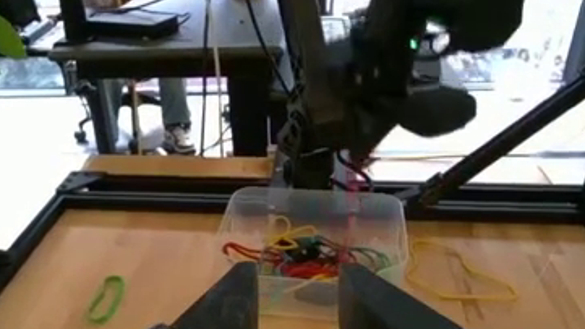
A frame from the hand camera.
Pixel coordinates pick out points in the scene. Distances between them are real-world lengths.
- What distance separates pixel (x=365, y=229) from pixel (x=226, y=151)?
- 43.4 cm
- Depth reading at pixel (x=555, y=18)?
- 339.9 cm
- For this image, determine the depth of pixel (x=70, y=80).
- 103.7 cm
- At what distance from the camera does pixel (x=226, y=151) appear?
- 102.1 cm
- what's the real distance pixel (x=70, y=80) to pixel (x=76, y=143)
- 220.2 cm
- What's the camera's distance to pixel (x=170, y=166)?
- 84.5 cm
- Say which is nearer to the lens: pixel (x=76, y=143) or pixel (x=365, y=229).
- pixel (x=365, y=229)
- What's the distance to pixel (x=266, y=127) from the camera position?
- 102.2 cm
